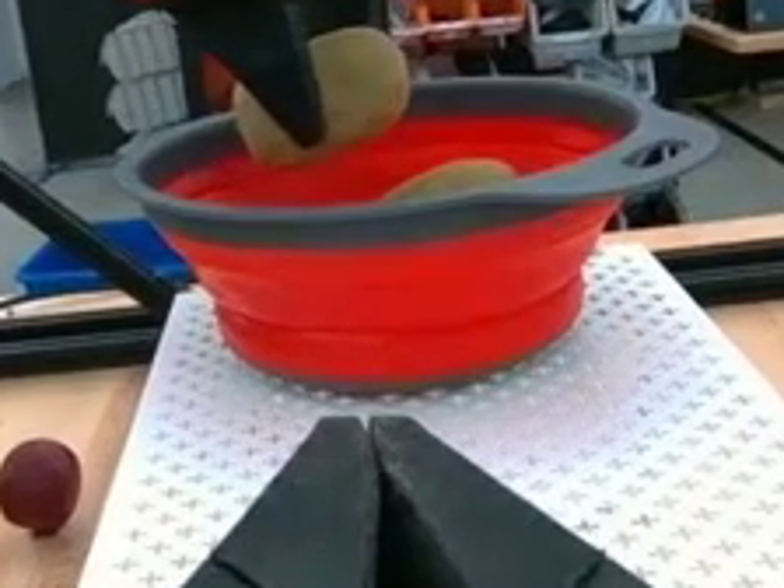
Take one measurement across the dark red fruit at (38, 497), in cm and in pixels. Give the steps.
True size ≈ 5.0 cm
Endpoints: (38, 439), (38, 533)
Size in the image = 533 - 439 = 94 px
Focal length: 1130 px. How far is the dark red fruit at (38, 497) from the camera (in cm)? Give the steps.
Depth = focal length × true size / size in the image = 1130 × 5.0 / 94 = 60.1 cm
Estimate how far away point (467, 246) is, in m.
0.35
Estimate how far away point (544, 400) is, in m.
0.38
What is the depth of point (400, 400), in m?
0.39
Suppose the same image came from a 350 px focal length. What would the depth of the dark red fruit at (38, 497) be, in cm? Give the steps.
Depth = focal length × true size / size in the image = 350 × 5.0 / 94 = 18.6 cm
